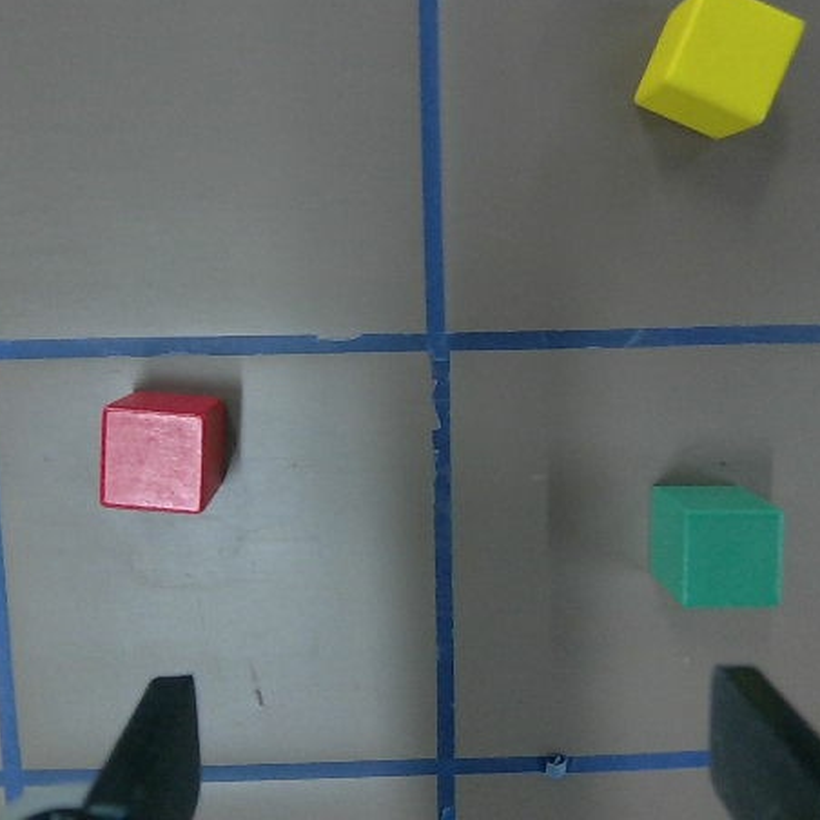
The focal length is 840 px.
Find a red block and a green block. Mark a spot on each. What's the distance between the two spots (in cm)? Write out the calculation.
Red block: at (165, 439), depth ≈ 39.3 cm
Green block: at (717, 537), depth ≈ 40.6 cm
Difference across the image ≈ 26.7 cm
Depth difference = 40.6 − 39.3 = 1.3 cm
Total distance = √(difference across the image² + depth difference²) = √(26.7² + 1.3²) = 26.7 cm
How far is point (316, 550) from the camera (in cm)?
45.5
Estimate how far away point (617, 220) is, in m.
0.435
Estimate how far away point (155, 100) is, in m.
0.421
